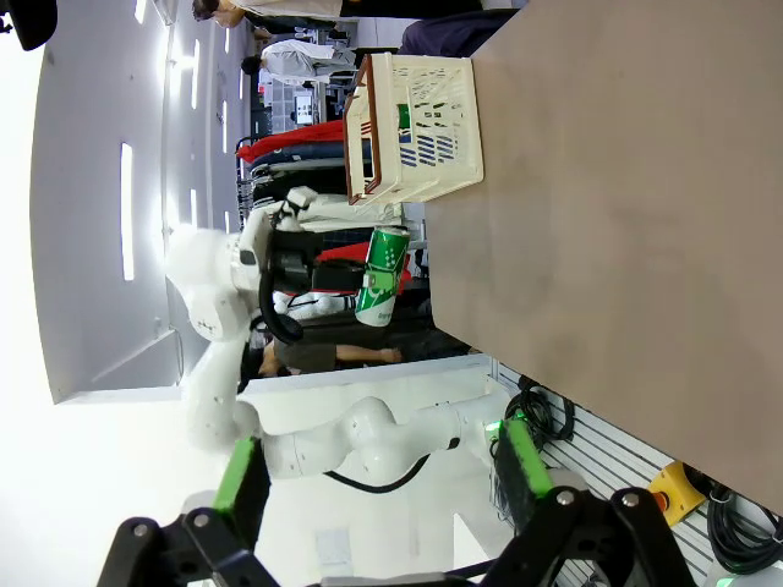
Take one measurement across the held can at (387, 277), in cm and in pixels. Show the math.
Real size ≈ 5.1 cm
Edge pixels: (365, 272), (401, 280)
Size in pixels = √((401 - 365)² + (280 - 272)²) = 37 px
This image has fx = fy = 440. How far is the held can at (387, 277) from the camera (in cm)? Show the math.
Distance from the camera = focal length × real size / size in pixels = 440 × 5.1 / 37 = 60.6 cm
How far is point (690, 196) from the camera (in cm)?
34.4
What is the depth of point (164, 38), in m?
3.517
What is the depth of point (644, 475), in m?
0.601
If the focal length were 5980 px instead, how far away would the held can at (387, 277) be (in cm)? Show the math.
Distance from the camera = focal length × real size / size in pixels = 5980 × 5.1 / 37 = 824.3 cm
